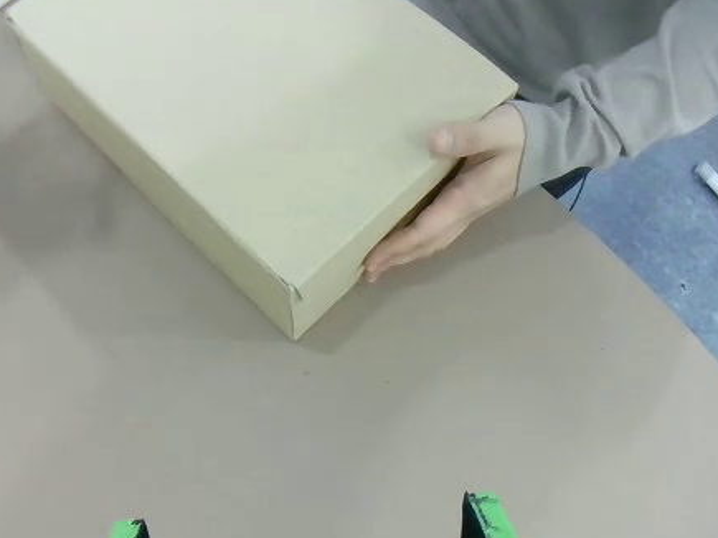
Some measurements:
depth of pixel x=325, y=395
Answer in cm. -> 43.2 cm.
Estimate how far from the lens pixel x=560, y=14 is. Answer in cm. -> 52.9 cm.
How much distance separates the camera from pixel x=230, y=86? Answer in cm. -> 38.0 cm.
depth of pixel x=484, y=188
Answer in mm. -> 394 mm.
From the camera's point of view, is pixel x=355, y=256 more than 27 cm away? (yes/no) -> Yes.
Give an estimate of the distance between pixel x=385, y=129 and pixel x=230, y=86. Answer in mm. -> 107 mm.
